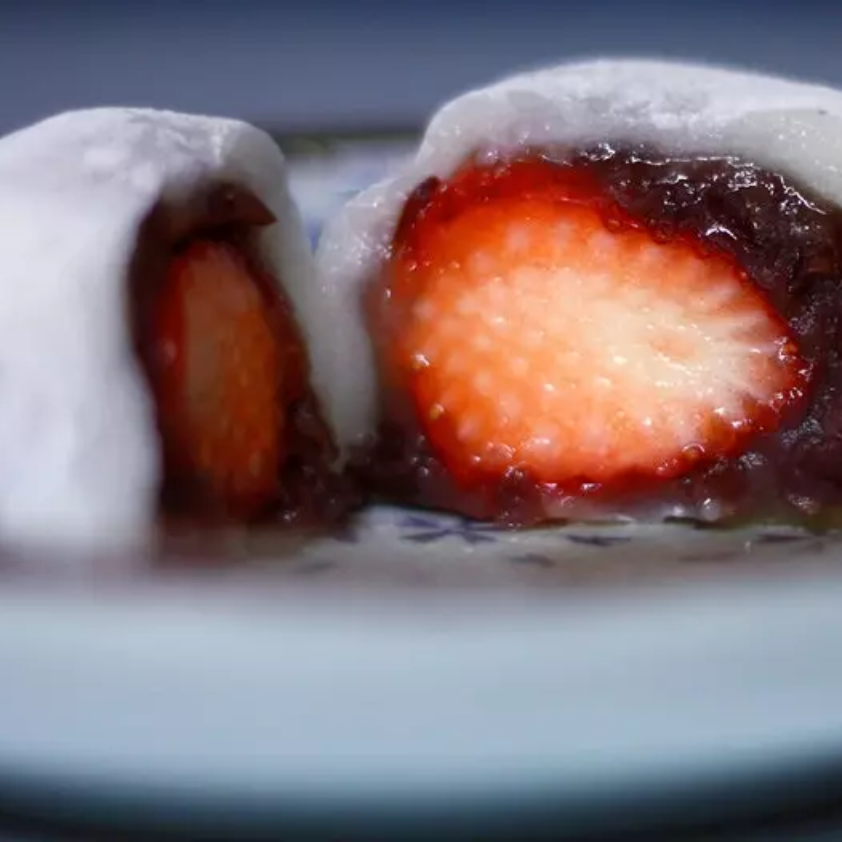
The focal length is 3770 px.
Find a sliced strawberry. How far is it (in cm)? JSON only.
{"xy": [577, 333], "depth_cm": 28.9}
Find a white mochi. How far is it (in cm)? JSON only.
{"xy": [751, 133], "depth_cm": 28.5}
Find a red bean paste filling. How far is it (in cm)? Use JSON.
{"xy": [817, 314], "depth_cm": 28.5}
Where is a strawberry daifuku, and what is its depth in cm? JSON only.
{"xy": [658, 308], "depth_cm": 28.8}
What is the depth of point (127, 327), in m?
0.255
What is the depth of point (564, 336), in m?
0.289
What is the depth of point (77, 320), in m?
0.252
